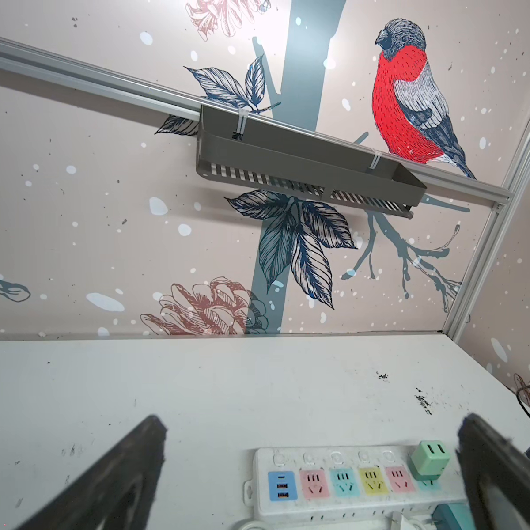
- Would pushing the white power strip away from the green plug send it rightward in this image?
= no
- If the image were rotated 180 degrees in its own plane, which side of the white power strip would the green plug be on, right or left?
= left
